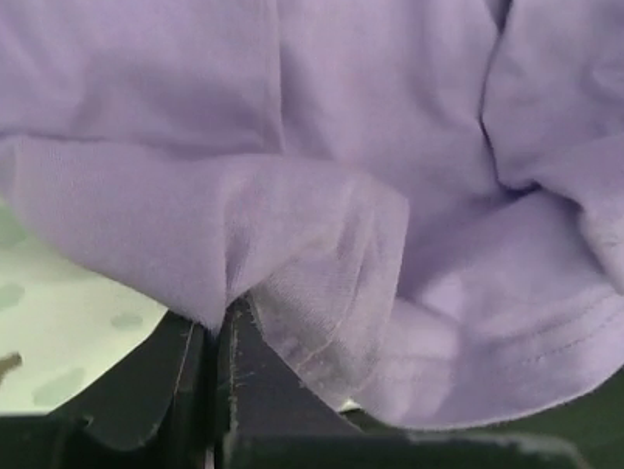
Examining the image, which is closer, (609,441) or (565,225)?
(565,225)

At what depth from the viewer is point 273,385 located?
8.8cm

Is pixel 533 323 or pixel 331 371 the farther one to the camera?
pixel 533 323

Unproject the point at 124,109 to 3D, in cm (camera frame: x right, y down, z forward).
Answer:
(-5.7, -3.8, 17.7)

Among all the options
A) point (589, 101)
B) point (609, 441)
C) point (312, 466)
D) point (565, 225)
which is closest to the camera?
point (312, 466)

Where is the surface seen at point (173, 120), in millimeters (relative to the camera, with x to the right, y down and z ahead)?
(-43, -35, 183)

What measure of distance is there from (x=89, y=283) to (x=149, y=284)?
0.076 meters

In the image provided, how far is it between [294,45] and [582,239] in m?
0.110

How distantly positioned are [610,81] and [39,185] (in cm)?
20.6

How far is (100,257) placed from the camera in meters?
0.143

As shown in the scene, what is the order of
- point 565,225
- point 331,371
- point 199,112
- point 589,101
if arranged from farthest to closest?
point 589,101
point 565,225
point 199,112
point 331,371

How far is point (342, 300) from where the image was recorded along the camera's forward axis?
0.160 m

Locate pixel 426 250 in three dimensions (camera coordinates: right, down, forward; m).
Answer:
(0.040, 0.006, 0.223)

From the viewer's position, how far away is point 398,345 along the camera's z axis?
0.618ft

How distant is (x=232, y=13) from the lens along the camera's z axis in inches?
7.07

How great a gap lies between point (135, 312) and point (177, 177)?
0.075 metres

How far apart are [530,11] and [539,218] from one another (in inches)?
2.94

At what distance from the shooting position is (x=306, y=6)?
189 millimetres

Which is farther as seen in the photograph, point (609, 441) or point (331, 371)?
point (609, 441)

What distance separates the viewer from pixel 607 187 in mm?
194

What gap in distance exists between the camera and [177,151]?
0.181m

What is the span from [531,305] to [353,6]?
0.110 m

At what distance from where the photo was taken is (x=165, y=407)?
3.07 inches
